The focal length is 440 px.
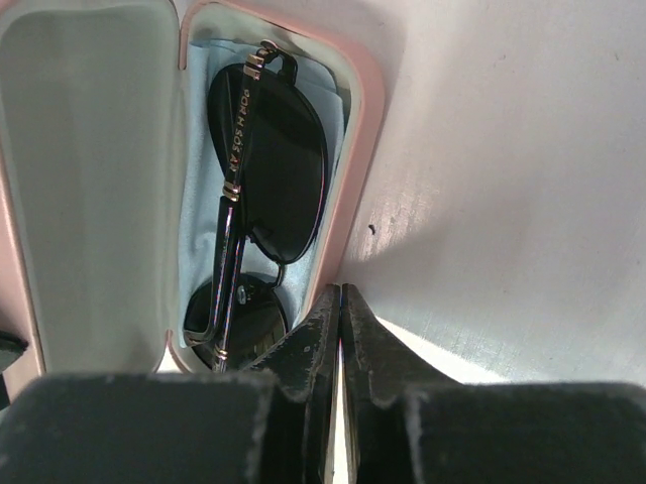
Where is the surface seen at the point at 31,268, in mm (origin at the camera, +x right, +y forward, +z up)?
(-72, 111, -7)

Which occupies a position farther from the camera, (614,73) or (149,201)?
(149,201)

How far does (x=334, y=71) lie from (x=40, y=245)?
0.09 m

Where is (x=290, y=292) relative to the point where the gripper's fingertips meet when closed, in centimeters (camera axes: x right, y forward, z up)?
(-1.7, 0.5, -0.1)

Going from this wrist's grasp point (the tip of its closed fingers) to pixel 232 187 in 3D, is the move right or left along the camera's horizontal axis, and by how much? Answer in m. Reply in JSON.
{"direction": "left", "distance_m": 0.032}

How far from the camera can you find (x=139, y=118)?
0.428 feet

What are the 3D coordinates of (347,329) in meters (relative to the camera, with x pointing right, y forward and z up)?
(0.006, 0.102, -0.020)

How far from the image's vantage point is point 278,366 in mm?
80

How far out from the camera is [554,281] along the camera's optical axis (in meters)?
0.11

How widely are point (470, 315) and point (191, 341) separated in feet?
0.35

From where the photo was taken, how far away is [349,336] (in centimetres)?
9.7

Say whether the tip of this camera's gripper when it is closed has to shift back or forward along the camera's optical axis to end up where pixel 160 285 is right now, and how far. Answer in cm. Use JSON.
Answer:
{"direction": "forward", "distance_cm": 1.8}

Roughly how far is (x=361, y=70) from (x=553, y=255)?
0.07m

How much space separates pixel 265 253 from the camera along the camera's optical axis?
0.15 m

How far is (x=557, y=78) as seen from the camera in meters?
0.09

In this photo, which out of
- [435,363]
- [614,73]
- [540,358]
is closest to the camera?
[614,73]

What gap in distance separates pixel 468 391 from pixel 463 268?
0.311 feet

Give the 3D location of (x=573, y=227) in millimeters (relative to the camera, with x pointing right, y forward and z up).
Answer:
(61, 102, 4)

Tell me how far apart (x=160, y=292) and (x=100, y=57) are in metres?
0.09

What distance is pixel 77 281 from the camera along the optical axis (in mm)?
128

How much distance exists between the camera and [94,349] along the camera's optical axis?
14.7cm

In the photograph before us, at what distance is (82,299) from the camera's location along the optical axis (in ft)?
0.43

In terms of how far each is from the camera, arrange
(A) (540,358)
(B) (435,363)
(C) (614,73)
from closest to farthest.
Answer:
1. (C) (614,73)
2. (A) (540,358)
3. (B) (435,363)

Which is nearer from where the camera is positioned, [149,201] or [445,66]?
[445,66]

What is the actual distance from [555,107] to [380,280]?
7.2 cm

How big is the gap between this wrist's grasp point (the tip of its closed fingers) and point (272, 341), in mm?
32

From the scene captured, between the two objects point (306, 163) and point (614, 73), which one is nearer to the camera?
point (614, 73)
